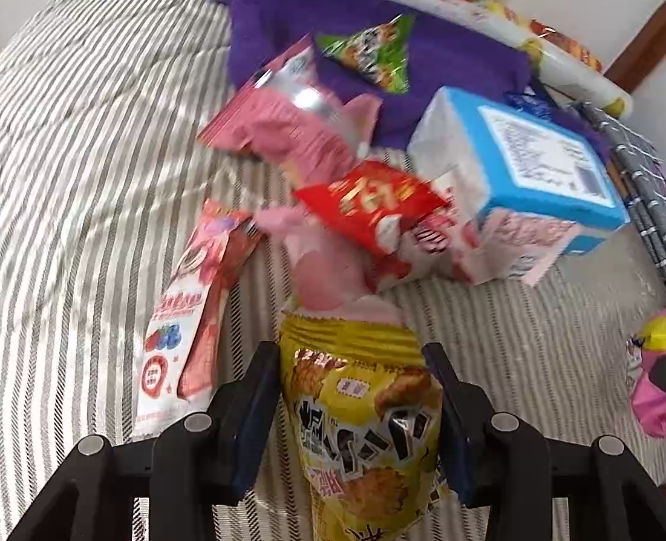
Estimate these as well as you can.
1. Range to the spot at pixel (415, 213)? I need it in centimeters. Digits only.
16.9
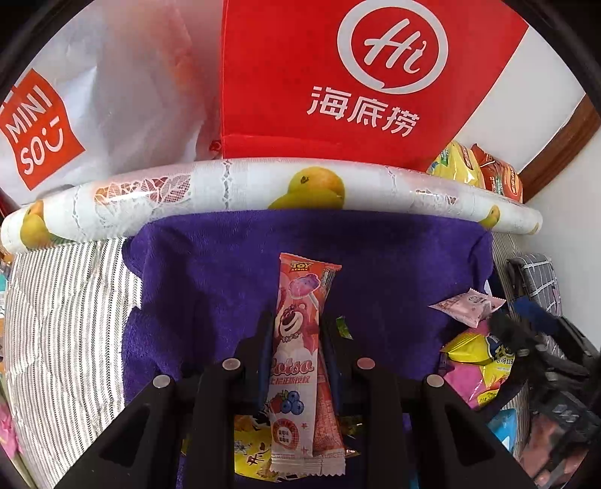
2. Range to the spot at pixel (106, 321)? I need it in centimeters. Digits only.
13.0
